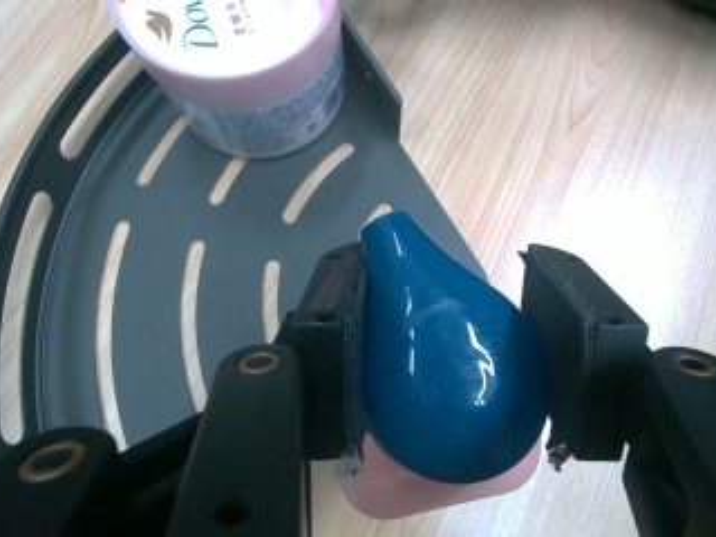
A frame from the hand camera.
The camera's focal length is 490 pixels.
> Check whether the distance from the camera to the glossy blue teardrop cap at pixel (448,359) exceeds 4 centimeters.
yes
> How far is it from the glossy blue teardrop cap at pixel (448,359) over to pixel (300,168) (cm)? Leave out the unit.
19.3
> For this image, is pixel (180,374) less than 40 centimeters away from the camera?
yes
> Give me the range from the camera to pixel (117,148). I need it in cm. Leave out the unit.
26.6
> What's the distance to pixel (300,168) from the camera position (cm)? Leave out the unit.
26.2
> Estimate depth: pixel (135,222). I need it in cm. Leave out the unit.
25.6
